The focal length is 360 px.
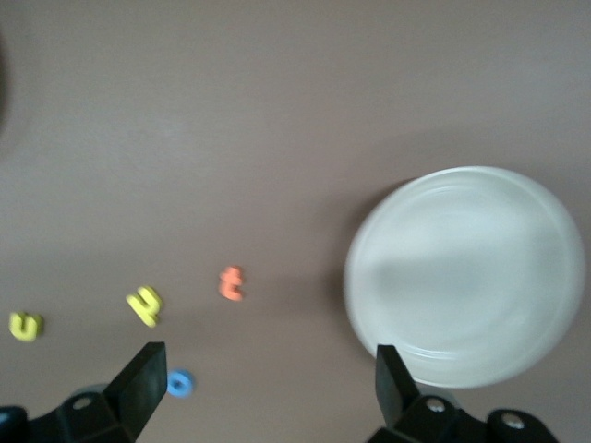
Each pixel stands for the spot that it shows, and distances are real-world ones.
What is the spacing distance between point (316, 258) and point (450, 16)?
0.774 feet

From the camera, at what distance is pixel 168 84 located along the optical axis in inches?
12.13

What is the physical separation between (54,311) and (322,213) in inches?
10.88

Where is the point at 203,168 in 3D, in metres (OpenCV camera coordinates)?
(-0.084, -0.049, 0.319)

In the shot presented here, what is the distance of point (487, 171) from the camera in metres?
0.29

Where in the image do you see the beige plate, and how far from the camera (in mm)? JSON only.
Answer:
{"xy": [471, 273], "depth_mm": 324}

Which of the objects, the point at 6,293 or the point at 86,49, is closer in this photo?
the point at 86,49

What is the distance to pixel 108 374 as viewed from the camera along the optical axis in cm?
35.4

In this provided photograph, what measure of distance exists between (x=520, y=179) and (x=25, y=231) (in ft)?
1.45

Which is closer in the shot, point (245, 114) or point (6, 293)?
point (245, 114)

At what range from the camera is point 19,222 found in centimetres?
33.0

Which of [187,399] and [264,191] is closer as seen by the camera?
[264,191]

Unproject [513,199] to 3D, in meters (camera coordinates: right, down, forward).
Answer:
(0.186, -0.020, 0.305)

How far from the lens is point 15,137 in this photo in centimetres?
31.8

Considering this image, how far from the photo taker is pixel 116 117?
313 millimetres

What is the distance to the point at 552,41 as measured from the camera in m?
0.30

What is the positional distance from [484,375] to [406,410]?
274 millimetres

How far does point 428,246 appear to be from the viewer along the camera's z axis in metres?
0.32
